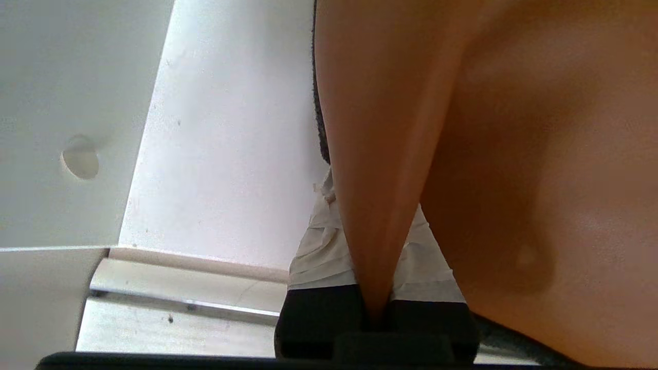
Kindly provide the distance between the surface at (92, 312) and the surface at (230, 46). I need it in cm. Approx. 17.9 cm
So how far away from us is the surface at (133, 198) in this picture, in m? Approx. 0.197 m
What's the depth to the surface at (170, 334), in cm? Approx. 20.7 cm
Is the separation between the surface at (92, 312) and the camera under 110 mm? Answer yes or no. No
